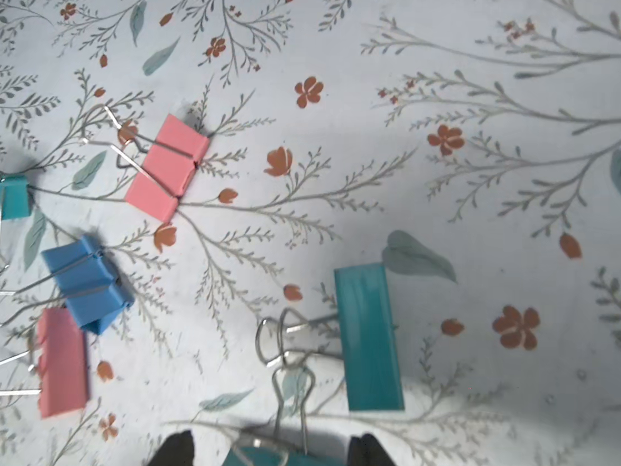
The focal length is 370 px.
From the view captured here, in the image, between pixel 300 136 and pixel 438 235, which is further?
pixel 300 136

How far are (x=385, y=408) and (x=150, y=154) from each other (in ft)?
0.52

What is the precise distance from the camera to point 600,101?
6.67 inches

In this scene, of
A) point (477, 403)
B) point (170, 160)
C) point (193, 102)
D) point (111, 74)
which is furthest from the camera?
point (111, 74)

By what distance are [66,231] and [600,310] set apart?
27.0 cm

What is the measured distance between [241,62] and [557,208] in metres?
0.17

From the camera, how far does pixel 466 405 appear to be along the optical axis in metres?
0.15

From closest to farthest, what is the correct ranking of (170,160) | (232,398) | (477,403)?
1. (477,403)
2. (232,398)
3. (170,160)

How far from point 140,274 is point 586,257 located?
20.6cm

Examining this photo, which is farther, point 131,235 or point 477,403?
point 131,235

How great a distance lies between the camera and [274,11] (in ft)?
0.73

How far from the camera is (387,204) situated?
0.18 metres

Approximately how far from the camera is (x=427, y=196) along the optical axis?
175 mm

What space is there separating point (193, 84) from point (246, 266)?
4.47 inches

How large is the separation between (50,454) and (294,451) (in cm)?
13.6

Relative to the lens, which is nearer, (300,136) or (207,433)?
(207,433)

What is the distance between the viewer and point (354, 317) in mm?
144

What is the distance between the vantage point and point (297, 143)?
19.7 centimetres

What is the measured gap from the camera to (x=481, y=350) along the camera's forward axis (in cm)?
15.5

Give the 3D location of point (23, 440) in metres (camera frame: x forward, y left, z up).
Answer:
(0.190, 0.160, -0.107)

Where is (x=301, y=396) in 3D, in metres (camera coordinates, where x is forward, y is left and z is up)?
(0.166, 0.005, -0.068)

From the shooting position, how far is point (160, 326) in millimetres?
189

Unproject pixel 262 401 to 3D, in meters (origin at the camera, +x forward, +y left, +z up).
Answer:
(0.168, 0.023, -0.072)
